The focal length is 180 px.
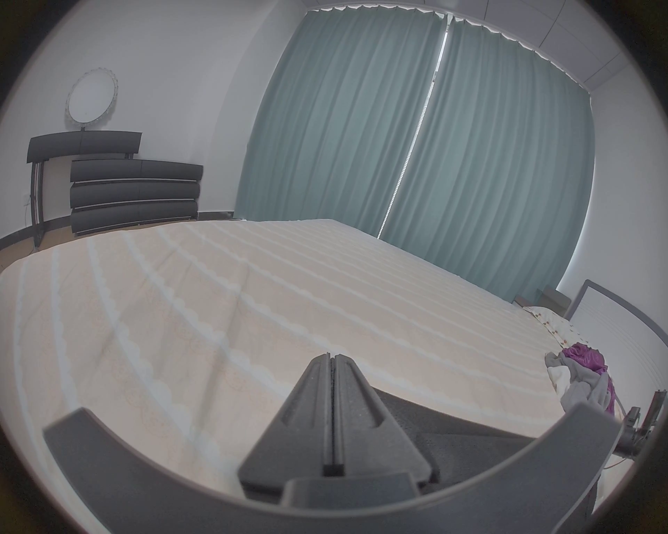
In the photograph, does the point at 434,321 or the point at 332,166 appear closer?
the point at 434,321

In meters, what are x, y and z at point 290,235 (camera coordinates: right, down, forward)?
(-0.138, -0.100, 0.568)

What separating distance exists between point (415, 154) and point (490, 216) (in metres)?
0.730

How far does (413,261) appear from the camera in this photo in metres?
0.845

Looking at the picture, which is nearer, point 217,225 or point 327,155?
point 217,225

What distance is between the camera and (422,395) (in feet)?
0.562

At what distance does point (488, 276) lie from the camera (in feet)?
3.787

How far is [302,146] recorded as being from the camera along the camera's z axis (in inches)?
57.40

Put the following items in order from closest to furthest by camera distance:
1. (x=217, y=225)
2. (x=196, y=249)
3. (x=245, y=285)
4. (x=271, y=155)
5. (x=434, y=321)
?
(x=245, y=285), (x=196, y=249), (x=434, y=321), (x=217, y=225), (x=271, y=155)

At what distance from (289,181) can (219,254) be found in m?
1.529

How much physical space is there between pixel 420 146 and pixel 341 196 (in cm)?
74.4

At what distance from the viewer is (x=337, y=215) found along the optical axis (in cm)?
151.7

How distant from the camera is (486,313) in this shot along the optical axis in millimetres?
511

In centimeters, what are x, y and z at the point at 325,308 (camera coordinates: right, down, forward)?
(-1.3, 6.4, 27.5)

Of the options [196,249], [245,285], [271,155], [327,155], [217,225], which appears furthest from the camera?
[271,155]

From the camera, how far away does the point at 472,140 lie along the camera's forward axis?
0.948 m

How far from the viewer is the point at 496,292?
3.786 ft

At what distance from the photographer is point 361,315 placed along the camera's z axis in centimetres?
28.9

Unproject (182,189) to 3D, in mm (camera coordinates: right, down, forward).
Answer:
(-1380, -703, 1261)

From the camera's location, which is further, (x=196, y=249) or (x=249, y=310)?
(x=196, y=249)

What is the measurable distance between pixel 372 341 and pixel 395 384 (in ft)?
0.229

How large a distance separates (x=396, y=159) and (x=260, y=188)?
136.3 centimetres

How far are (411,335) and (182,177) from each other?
199.0 centimetres
